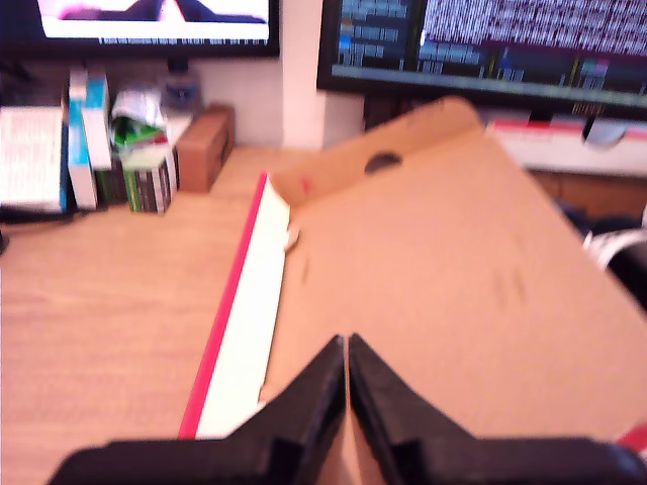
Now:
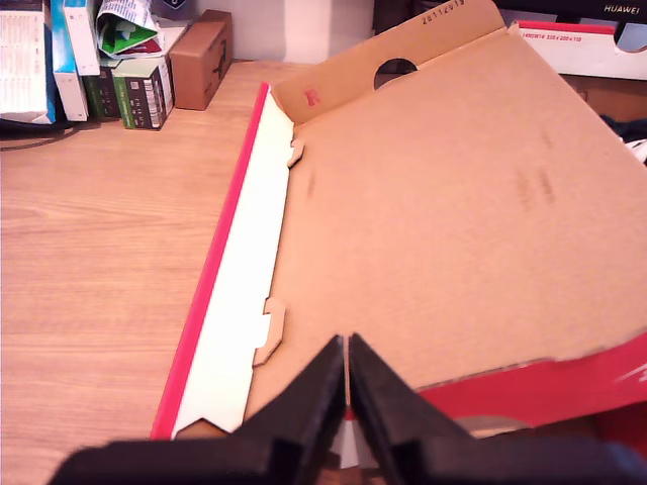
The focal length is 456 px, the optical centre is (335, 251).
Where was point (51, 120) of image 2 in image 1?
[62, 207]
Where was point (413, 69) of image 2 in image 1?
[400, 161]
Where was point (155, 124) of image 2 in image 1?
[160, 209]
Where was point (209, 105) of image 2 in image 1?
[211, 189]
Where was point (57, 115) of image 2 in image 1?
[68, 202]
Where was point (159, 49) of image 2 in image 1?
[166, 140]
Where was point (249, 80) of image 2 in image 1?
[249, 164]
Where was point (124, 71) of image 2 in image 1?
[134, 162]
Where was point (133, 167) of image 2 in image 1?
[138, 251]
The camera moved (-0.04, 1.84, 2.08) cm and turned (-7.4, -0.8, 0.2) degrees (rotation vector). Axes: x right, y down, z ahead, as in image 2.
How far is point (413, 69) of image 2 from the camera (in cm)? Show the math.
Match in image 1: (400, 161)
Lens distortion: small
With the camera's turn undone = (400, 161) rotated by (7.4, 0.8, -0.2) degrees = (408, 97)
Shift in y = 97 - 69 = 28 px
Pixels from centre = 97 - 251 = -154 px
Depth = (focal length · move down - pixels from centre · move ahead) / shift = (456 · 1.84 - (-154) · 2.08) / 28 = (839.04 - (-320.32)) / 28 = 1159.36 / 28 = 41.4 cm
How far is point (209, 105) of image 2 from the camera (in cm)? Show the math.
Match in image 1: (211, 189)
Lens distortion: small
With the camera's turn undone = (211, 189) rotated by (7.4, 0.8, -0.2) degrees = (214, 128)
Shift in y = 128 - 105 = 23 px
Pixels from centre = 128 - 251 = -123 px
Depth = (focal length · move down - pixels from centre · move ahead) / shift = (456 · 1.84 - (-123) · 2.08) / 23 = (839.04 - (-255.84)) / 23 = 1094.88 / 23 = 47.6 cm
